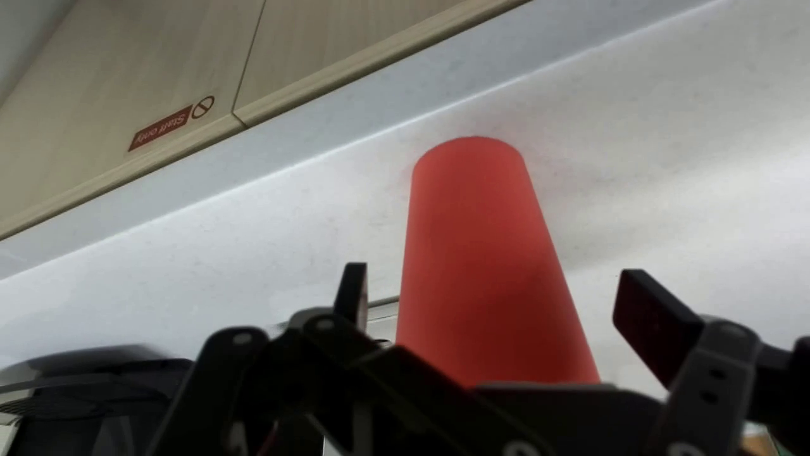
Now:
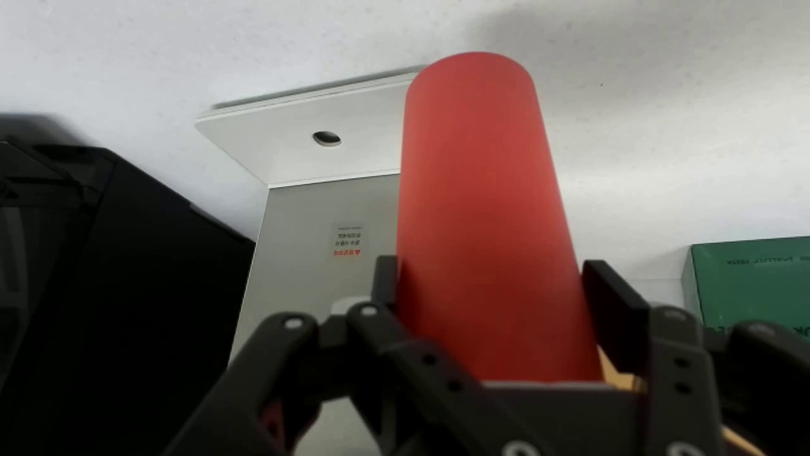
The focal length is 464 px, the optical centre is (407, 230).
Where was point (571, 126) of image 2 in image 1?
[595, 301]
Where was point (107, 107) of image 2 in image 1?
[189, 334]
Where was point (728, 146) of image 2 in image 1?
[748, 297]
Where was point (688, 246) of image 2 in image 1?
hidden
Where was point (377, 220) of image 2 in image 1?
hidden
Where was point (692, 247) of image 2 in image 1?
hidden
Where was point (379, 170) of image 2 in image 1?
hidden
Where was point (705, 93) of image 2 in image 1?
[711, 269]
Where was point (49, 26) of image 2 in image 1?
[147, 295]
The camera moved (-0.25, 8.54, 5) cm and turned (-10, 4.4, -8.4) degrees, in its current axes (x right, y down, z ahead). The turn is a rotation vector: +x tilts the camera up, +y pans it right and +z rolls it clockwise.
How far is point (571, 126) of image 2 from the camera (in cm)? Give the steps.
Match in image 1: (595, 301)
Lens distortion: small
Corrected for the turn = (595, 301) rotated by (10, -4.4, 8.4) degrees = (546, 242)
Parallax in y = 242 − 126 = 116 px
Pixels from centre = 242 − 230 = 12 px
Depth = (focal length × move down − pixels from centre × move ahead) / parallax = (464 × 8.54 − 12 × 5) / 116 = (3962.56 − 60) / 116 = 3902.56 / 116 = 33.6 cm
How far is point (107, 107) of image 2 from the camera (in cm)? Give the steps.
Match in image 1: (189, 334)
Lens distortion: small
Corrected for the turn = (189, 334) rotated by (10, -4.4, 8.4) degrees = (141, 218)
Parallax in y = 218 − 107 = 111 px
Pixels from centre = 218 − 230 = -12 px
Depth = (focal length × move down − pixels from centre × move ahead) / parallax = (464 × 8.54 − (-12) × 5) / 111 = (3962.56 − (-60)) / 111 = 4022.56 / 111 = 36.2 cm
